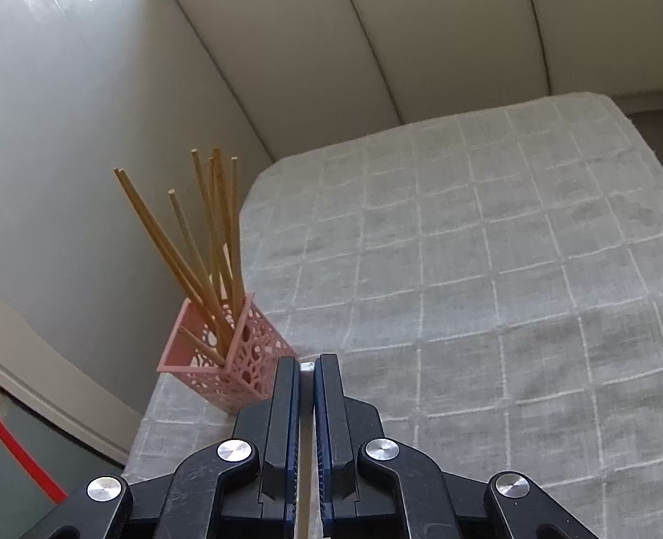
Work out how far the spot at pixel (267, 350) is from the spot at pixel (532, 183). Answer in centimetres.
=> I get 34.1 cm.
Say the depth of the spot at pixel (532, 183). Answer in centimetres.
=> Around 43.6 cm.
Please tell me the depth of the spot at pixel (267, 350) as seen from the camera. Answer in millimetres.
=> 362 mm, roughly.
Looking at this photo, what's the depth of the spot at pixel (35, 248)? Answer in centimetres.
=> The depth is 51.6 cm.
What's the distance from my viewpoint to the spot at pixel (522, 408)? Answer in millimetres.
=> Depth: 285 mm.
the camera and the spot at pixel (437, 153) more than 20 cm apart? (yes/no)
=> Yes.
